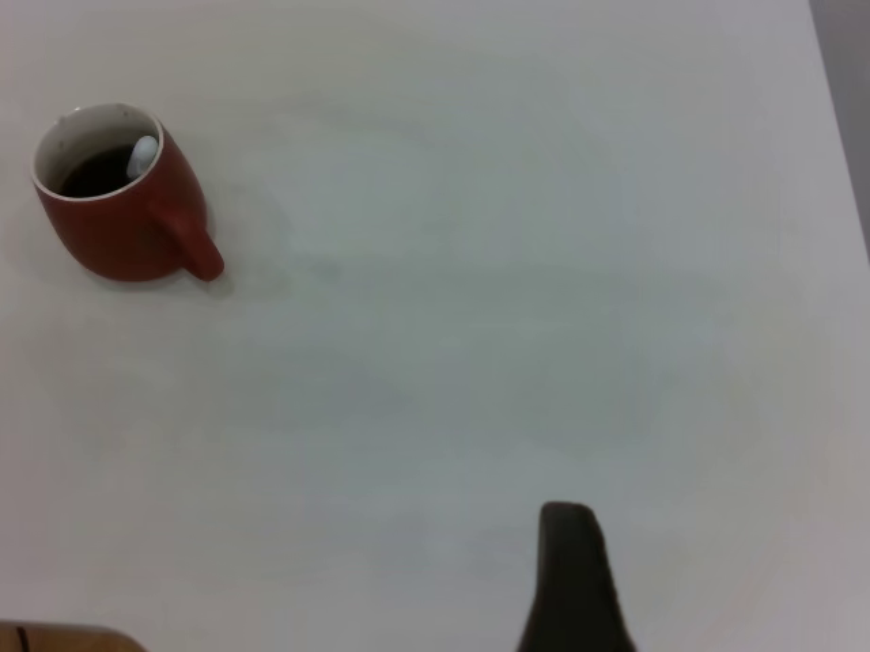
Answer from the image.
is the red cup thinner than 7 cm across No
